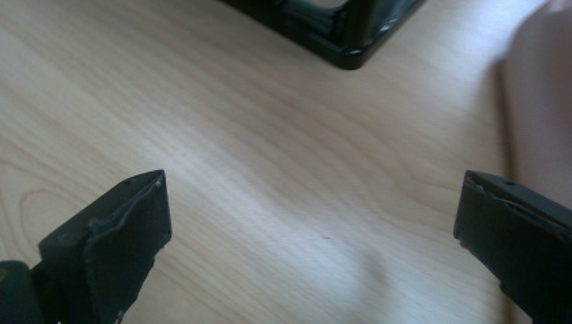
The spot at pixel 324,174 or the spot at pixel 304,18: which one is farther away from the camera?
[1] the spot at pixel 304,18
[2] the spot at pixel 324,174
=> 1
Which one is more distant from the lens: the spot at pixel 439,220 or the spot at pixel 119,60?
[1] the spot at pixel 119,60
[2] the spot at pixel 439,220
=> 1
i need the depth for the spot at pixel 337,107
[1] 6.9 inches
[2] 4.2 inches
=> 1
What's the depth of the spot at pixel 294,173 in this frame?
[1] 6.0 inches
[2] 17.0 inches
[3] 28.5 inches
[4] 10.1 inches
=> 1
